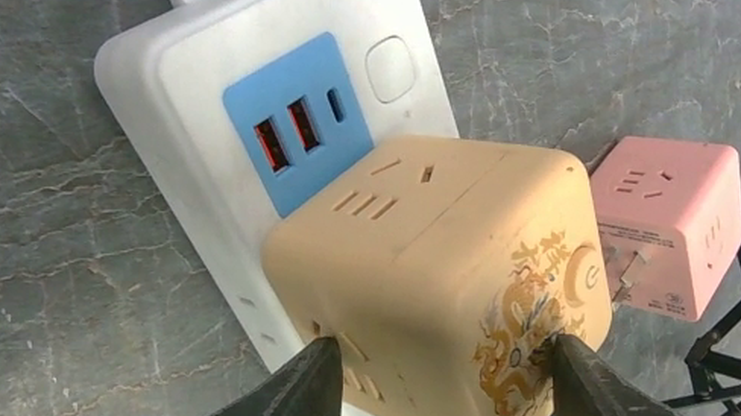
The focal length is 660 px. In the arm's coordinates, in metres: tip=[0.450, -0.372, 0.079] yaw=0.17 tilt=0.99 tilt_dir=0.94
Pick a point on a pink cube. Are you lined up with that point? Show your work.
Pink cube: pixel (667, 181)
Going straight down, the gripper lands at: (443, 352)
Gap right in the picture ≈ 0.178 m
Gap up in the picture ≈ 0.020 m
Picture right, in the arm's axes = (cos(yaw), sin(yaw)) = (cos(0.17), sin(0.17)) = (0.986, 0.169)
Picture up, in the arm's axes = (-sin(yaw), cos(yaw)) = (-0.169, 0.986)
Move = gap right × picture right + gap up × picture up = 0.178 × (0.986, 0.169) + 0.020 × (-0.169, 0.986) = (0.172, 0.050) m
Goal = tip + move = (0.450, -0.372) + (0.172, 0.050) = (0.622, -0.322) m
Distance to move = √(0.172² + 0.050²) = 0.179 m
Lined up (within 0.02 m)? 0.179 ≥ 0.02, so no
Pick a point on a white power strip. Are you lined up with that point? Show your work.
White power strip: pixel (283, 72)
Going straight down, the gripper lands at: (443, 352)
Gap right in the picture ≈ -0.014 m
Gap up in the picture ≈ 0.062 m
Picture right, in the arm's axes = (cos(yaw), sin(yaw)) = (cos(0.17), sin(0.17)) = (0.986, 0.169)
Picture up, in the arm's axes = (-sin(yaw), cos(yaw)) = (-0.169, 0.986)
Move = gap right × picture right + gap up × picture up = -0.014 × (0.986, 0.169) + 0.062 × (-0.169, 0.986) = (-0.024, 0.059) m
Goal = tip + move = (0.450, -0.372) + (-0.024, 0.059) = (0.426, -0.313) m
Distance to move = √((-0.024)² + 0.059²) = 0.064 m
Lined up (within 0.02 m)? 0.064 ≥ 0.02, so no
